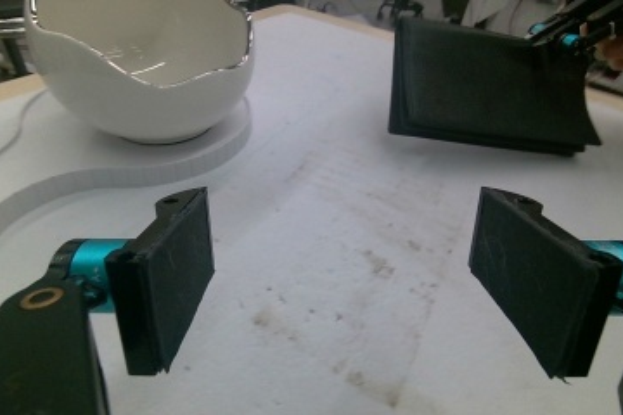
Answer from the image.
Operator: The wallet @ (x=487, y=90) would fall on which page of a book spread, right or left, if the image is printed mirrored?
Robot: Left
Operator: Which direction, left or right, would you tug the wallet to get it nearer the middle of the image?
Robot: Left
